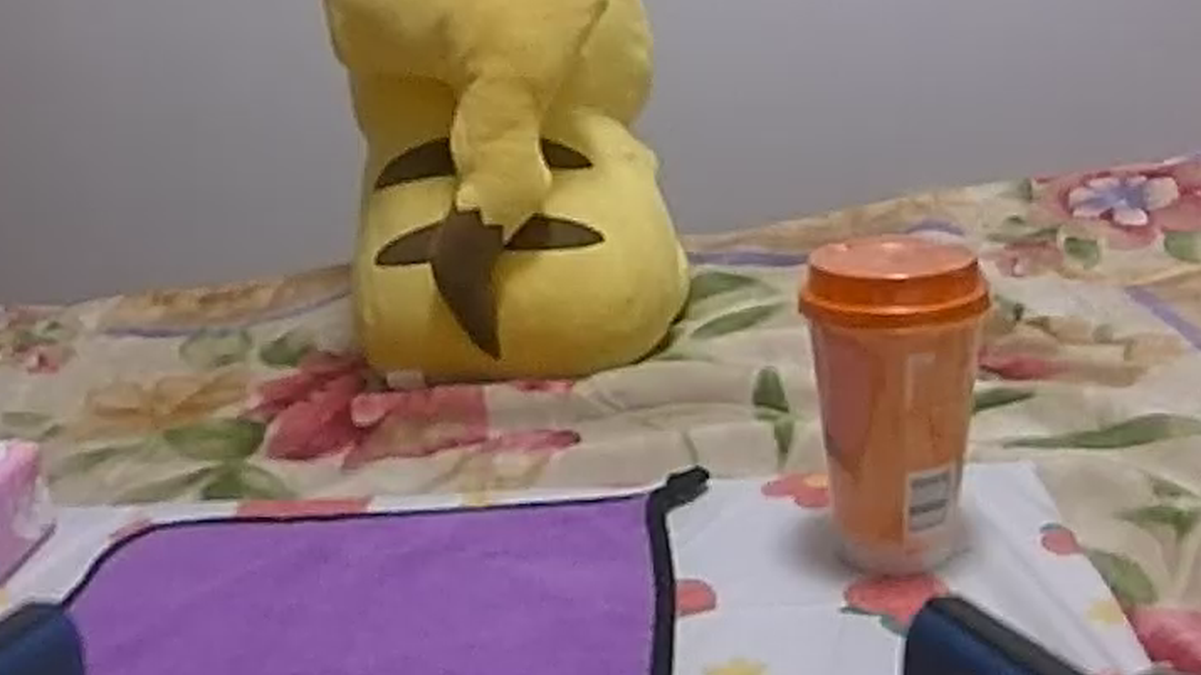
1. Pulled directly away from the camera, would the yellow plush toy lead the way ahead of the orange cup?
Yes
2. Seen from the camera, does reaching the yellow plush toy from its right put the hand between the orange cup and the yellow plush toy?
Yes
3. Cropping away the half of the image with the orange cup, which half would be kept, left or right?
Left
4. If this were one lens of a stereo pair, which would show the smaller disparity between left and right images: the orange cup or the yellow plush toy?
The yellow plush toy
